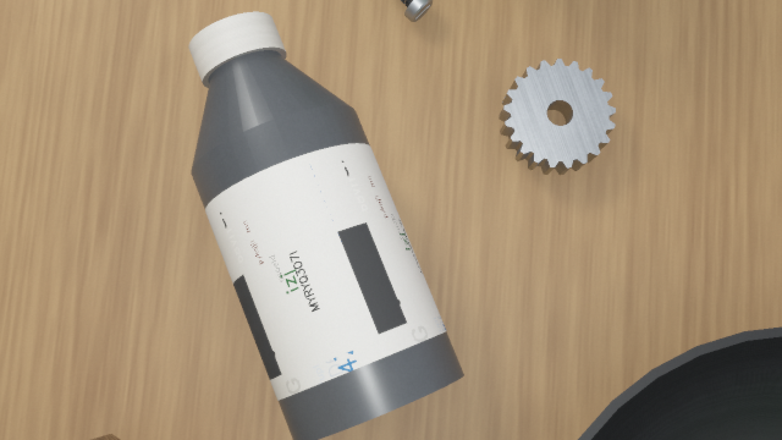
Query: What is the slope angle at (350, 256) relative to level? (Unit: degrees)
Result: 18°
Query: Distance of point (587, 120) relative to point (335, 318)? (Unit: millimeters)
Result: 122 mm
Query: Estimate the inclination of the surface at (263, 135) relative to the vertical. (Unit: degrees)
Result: 86°
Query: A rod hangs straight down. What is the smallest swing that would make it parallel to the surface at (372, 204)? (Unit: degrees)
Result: 43°
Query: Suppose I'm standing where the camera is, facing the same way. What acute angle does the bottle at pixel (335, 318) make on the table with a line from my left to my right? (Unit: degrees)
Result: 68°
